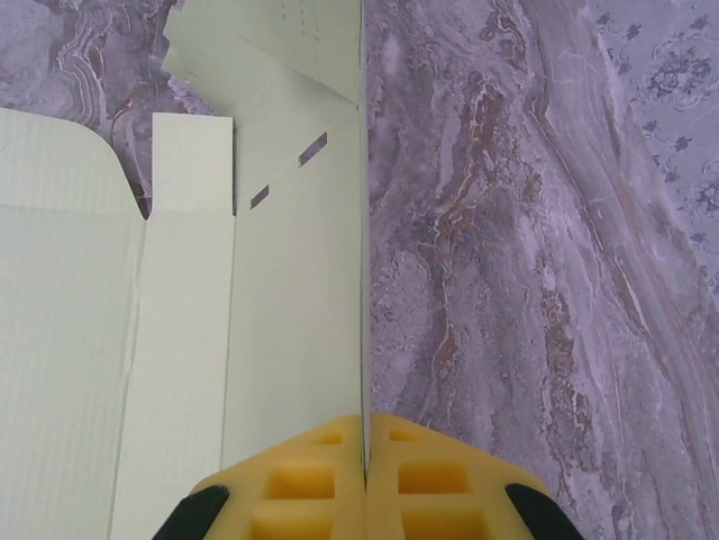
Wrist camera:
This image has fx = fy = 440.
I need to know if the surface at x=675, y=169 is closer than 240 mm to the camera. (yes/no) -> No.
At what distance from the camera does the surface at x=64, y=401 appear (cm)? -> 16.8 cm.
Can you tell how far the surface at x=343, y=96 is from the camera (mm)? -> 129 mm.
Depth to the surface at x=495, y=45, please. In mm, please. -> 342 mm.
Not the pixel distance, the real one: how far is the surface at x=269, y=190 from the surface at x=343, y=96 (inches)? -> 2.3 in.
